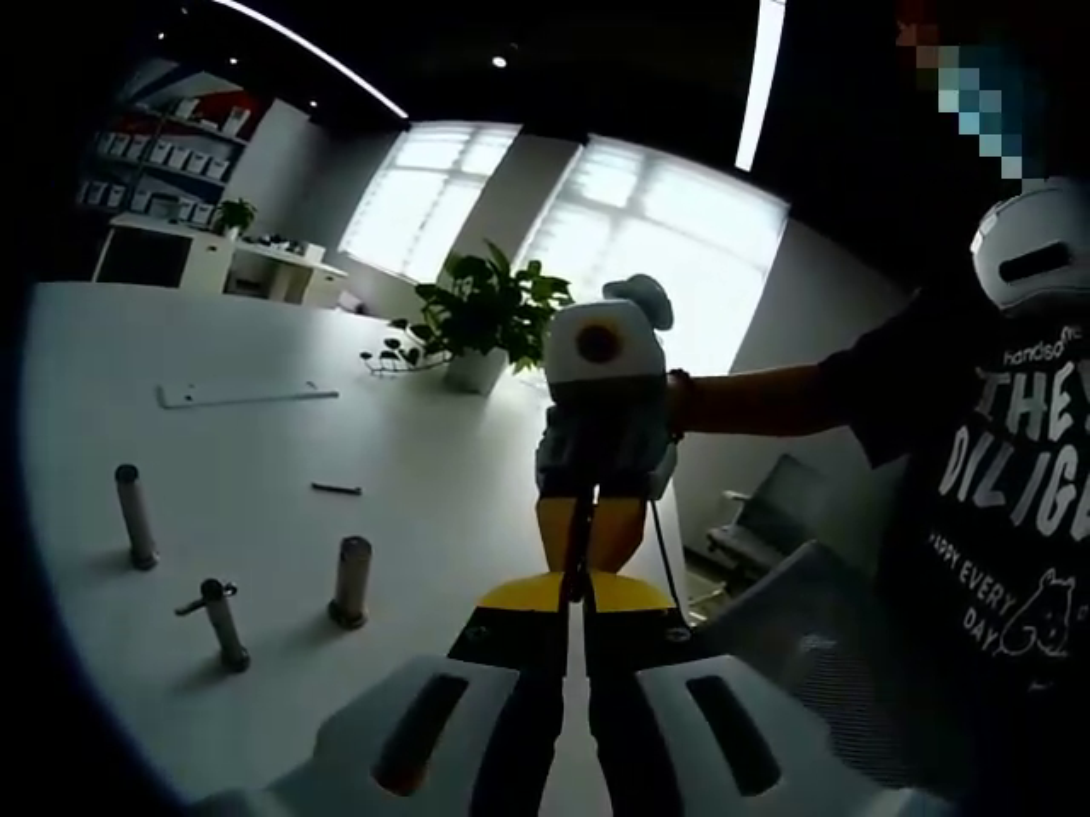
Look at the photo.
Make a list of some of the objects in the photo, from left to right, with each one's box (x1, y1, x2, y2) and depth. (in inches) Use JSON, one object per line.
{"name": "white cabinet", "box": [300, 269, 346, 308], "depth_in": 99.7}
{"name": "metal cylinder", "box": [327, 536, 373, 630], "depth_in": 6.6}
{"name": "white window blind", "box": [339, 123, 518, 283], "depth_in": 119.0}
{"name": "green potted plant", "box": [361, 242, 572, 395], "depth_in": 30.5}
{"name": "white window blind", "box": [519, 138, 787, 374], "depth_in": 98.0}
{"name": "gray mesh chair", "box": [707, 454, 828, 592], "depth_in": 83.7}

